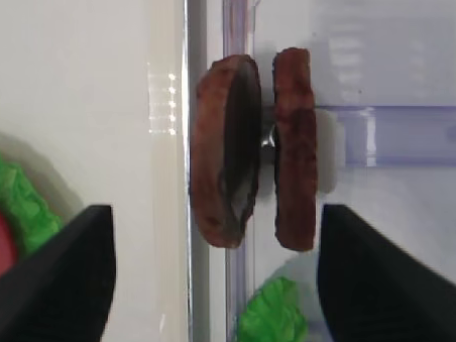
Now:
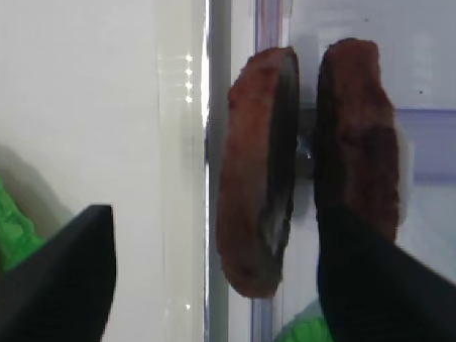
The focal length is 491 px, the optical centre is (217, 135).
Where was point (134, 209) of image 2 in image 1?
[130, 191]
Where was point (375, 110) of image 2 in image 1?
[300, 97]
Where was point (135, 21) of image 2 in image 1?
[129, 37]
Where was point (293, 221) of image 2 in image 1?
[259, 198]
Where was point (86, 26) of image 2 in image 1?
[89, 42]
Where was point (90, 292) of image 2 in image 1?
on the gripper
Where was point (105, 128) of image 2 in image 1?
[105, 125]
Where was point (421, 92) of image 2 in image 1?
[360, 90]
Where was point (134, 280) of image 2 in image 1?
[130, 252]
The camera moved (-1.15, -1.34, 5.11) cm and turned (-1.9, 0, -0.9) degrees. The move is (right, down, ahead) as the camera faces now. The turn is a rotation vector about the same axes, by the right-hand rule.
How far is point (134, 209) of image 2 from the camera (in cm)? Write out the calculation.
In image 1: (130, 191)
Lens distortion: small
Corrected for the turn = (130, 191) rotated by (1.9, 0, 0.9) degrees = (130, 173)
Shift in y = 173 - 209 = -36 px
Pixels from centre = 173 - 135 = 38 px
Depth = (focal length * move down - pixels from centre * move ahead) / shift = (491 * (-1.34) - 38 * 5.11) / (-36) = (-657.94 - 194.18) / (-36) = -852.12 / (-36) = 23.7 cm
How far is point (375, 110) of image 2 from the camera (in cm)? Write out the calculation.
In image 1: (300, 97)
Lens distortion: small
Corrected for the turn = (300, 97) rotated by (1.9, 0, 0.9) degrees = (301, 82)
Shift in x = 301 - 375 = -74 px
Pixels from centre = 301 - 217 = 84 px
Depth = (focal length * move right - pixels from centre * move ahead) / shift = (491 * (-1.15) - 84 * 5.11) / (-74) = (-564.65 - 429.24) / (-74) = -993.89 / (-74) = 13.4 cm
